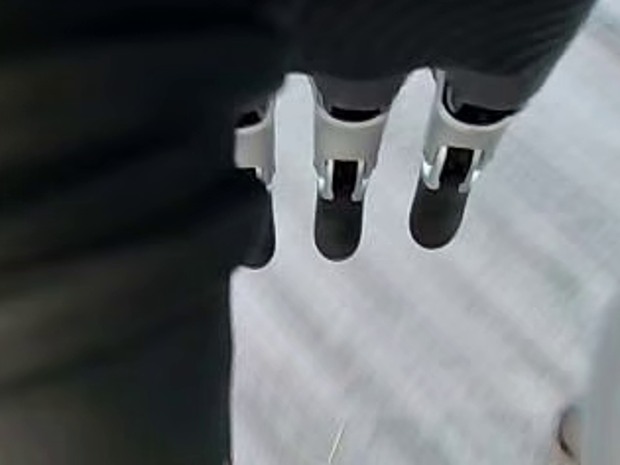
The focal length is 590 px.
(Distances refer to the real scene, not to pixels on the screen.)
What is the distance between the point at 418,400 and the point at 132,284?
549 mm

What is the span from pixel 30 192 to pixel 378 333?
0.569 m

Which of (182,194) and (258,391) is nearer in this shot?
(182,194)

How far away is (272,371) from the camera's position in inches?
24.60

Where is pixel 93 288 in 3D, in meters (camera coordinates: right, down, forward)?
(-0.019, 0.005, 0.052)

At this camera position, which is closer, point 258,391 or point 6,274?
point 6,274

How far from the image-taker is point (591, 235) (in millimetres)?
567

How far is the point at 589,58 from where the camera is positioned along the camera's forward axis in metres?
0.624

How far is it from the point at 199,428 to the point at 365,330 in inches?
21.77

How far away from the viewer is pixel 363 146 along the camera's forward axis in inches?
6.01

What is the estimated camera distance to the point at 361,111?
13.8 cm

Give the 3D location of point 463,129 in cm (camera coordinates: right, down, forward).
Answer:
(3.6, -2.3, 14.4)

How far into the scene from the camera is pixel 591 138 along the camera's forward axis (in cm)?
59.6

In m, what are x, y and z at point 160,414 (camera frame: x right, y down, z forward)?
(-0.015, 0.019, 0.059)

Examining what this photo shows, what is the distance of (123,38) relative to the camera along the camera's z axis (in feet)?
0.155

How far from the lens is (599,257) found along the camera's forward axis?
55.8cm

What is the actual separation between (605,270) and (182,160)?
0.574 metres

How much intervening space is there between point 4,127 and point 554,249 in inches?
23.03

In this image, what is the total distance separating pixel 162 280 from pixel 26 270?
0.012 m

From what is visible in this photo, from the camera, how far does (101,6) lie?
4.6cm
